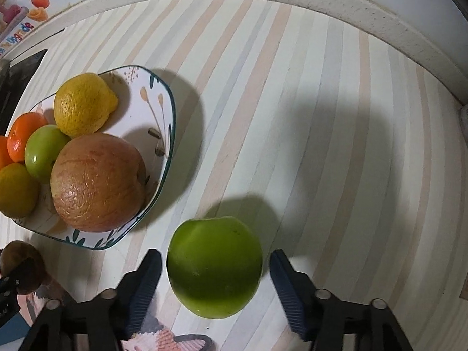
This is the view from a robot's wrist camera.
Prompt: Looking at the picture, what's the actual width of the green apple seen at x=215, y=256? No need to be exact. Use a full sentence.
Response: Measured across, the green apple seen at x=215, y=256 comes to 51 millimeters.

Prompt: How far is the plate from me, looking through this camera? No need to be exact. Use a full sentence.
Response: The camera sees the plate at a depth of 156 millimeters.

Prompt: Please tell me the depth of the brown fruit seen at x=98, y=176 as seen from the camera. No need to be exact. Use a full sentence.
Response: The distance between the lens and the brown fruit seen at x=98, y=176 is 100 millimeters.

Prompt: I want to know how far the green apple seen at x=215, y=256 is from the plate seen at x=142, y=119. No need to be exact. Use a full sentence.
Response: The Euclidean distance from the green apple seen at x=215, y=256 to the plate seen at x=142, y=119 measures 126 millimeters.

